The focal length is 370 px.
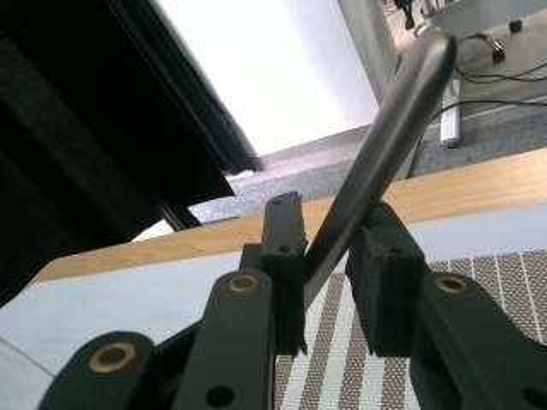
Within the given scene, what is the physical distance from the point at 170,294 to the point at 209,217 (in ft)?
5.066

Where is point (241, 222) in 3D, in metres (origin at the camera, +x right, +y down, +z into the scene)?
(-0.035, 0.020, 0.424)

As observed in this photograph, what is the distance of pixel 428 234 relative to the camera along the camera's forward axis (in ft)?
0.807

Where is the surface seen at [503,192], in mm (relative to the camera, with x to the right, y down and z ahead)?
(171, -10, 266)

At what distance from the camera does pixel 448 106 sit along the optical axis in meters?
1.465

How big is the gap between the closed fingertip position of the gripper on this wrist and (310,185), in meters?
1.563

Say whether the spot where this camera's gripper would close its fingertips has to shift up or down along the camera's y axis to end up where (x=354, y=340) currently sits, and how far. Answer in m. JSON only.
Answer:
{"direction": "down", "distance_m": 0.073}

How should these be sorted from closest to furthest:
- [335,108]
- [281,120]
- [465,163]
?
[465,163] < [335,108] < [281,120]

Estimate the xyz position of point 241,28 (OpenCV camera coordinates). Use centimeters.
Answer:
(-13.3, -75.5, 158.6)

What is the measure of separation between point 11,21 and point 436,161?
1.478m

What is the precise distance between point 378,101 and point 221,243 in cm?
140.0

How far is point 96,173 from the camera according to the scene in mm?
1467

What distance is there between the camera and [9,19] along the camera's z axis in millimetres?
1194

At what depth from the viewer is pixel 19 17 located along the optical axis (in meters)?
1.205

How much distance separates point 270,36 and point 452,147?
0.862 meters

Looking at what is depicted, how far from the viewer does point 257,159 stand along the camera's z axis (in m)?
2.043

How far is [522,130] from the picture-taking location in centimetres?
120.7

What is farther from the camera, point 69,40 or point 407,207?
point 69,40

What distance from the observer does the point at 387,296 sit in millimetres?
76

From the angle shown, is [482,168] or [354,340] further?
[482,168]

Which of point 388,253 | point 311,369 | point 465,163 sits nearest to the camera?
point 388,253

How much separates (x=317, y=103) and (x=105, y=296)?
4.762ft

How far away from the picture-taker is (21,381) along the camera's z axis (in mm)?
242

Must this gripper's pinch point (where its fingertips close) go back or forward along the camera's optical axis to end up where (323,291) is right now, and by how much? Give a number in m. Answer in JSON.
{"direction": "forward", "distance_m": 0.142}

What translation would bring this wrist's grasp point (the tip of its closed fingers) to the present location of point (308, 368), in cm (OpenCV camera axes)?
(0.6, 8.9, 10.4)

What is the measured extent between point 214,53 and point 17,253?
1.129 m

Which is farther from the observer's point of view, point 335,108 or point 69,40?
point 335,108
